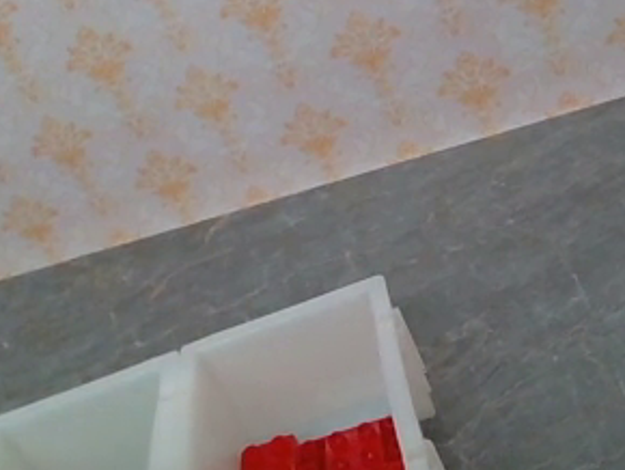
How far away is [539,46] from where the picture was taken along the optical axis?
656 mm

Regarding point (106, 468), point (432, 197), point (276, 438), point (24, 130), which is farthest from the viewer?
point (24, 130)

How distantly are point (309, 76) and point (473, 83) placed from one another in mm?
136

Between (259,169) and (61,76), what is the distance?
0.603ft

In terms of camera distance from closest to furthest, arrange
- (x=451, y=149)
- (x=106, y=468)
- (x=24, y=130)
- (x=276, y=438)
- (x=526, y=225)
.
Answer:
1. (x=276, y=438)
2. (x=106, y=468)
3. (x=526, y=225)
4. (x=451, y=149)
5. (x=24, y=130)

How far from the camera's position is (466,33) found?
2.155 feet

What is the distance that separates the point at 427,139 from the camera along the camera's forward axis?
714 mm

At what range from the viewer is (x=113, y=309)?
69.7 cm

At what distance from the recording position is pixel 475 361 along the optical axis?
0.495m

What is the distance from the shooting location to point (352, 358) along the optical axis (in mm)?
479

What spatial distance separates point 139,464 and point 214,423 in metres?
0.081

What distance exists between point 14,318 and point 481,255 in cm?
41.7

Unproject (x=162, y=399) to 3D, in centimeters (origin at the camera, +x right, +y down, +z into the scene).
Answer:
(-7.7, 8.4, 45.2)

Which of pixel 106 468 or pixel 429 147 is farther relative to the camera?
pixel 429 147

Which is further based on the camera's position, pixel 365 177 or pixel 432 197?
pixel 365 177

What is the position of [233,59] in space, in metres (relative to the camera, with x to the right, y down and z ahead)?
(-0.064, -0.145, 0.690)

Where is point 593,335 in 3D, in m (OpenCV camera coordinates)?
(0.159, 0.056, 0.473)

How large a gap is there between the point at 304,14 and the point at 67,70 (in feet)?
0.679

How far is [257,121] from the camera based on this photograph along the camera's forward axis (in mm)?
721

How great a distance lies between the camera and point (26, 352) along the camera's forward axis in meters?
0.699

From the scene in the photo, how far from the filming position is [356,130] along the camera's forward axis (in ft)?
2.354

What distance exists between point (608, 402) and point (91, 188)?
1.667 feet
